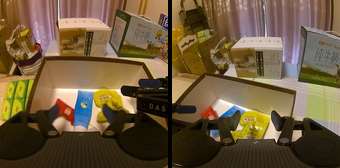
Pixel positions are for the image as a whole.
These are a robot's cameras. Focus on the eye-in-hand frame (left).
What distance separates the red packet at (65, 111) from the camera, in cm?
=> Depth: 22.1 centimeters.
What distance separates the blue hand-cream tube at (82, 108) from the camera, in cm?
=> Depth: 22.7 centimeters.
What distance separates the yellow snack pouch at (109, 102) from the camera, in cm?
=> Depth: 24.0 centimeters.
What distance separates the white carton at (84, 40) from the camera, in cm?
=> Depth: 30.3 centimeters.
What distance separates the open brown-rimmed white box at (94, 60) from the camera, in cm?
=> Depth: 20.2 centimeters.
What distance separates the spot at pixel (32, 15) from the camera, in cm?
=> Depth: 88.6 centimeters.
